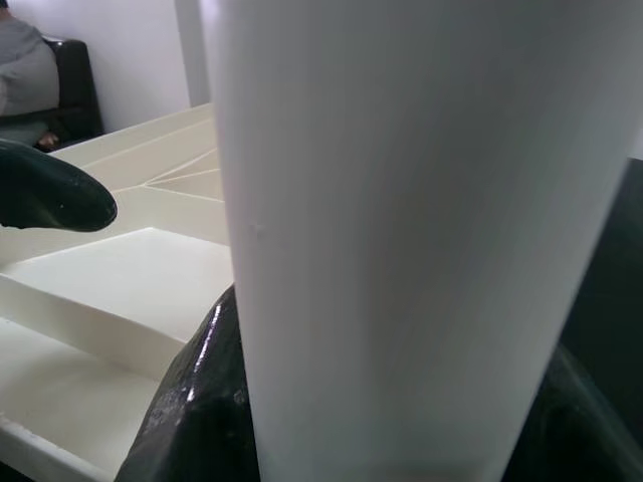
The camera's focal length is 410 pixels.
Work out how far the point at <410, 227> is from the camera's viewpoint. Round it.
Answer: 5 cm
Work out how far the point at <525, 104> is from the camera's viewpoint. Round it.
Answer: 4 cm
Work out how far the point at <438, 134> is from the camera's viewpoint. Round it.
Answer: 5 cm
Work out how far the point at <182, 405> is from the camera's viewpoint. Round it.
Answer: 6 cm
Work out how far the point at <157, 436> is from the camera's viewpoint. Round it.
Answer: 5 cm
Work out how far the point at <224, 300> is from the camera's viewpoint. Round it.
Answer: 7 cm
Let me know the depth of the point at <522, 84>. Round it.
Answer: 4 cm
What is the Euclidean distance between the point at <410, 227> and the point at <157, 436>? Round it.
Answer: 4 cm
